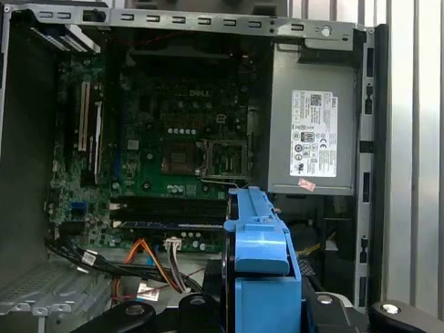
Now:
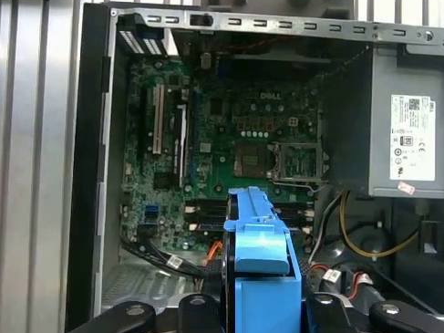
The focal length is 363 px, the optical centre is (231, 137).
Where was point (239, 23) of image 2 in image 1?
[132, 18]
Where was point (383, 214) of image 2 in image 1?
[316, 212]
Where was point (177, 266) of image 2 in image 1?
[92, 263]
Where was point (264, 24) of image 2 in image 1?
[157, 19]
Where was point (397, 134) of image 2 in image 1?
[298, 130]
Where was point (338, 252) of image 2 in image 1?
hidden
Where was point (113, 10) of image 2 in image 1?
[6, 6]
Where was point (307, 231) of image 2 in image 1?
hidden
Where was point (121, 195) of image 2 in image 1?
[47, 192]
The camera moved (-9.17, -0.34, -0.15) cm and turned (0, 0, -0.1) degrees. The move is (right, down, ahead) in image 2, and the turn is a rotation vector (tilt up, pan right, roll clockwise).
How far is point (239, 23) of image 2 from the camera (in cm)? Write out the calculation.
Same point in image 1: (132, 18)
Lens distortion: small
With the camera's turn undone = (132, 18) rotated by (0, 0, 0.1) degrees = (132, 18)
Parallax in x = 132 - 239 = -107 px
Pixels from centre = 132 - 231 = -99 px
Depth = (focal length · move right - pixels from centre · move ahead) / parallax = (363 · (-9.17) - (-99) · (-0.15)) / (-107) = (-3328.71 - 14.85) / (-107) = -3343.56 / (-107) = 31.2 cm
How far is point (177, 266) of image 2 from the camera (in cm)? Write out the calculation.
Same point in image 1: (92, 263)
Lens distortion: small
With the camera's turn undone = (92, 263) rotated by (0, 0, 0.1) degrees = (92, 263)
Parallax in x = 92 - 177 = -85 px
Pixels from centre = 92 - 231 = -139 px
Depth = (focal length · move right - pixels from centre · move ahead) / parallax = (363 · (-9.17) - (-139) · (-0.15)) / (-85) = (-3328.71 - 20.85) / (-85) = -3349.56 / (-85) = 39.4 cm
